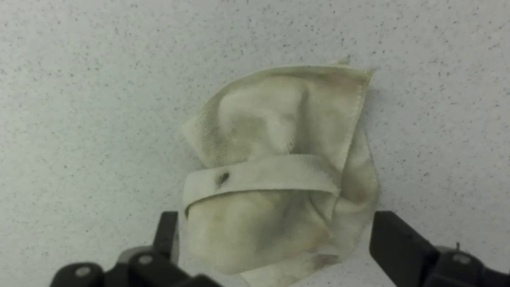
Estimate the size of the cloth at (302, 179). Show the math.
True size ~ 16.0 cm
Edges: (184, 186), (376, 176)
Size in pixels = sqrt((376 - 184)**2 + (186 - 176)**2) = 192 px
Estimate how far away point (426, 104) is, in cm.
27.7
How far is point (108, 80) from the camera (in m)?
0.282
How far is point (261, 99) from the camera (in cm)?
27.5
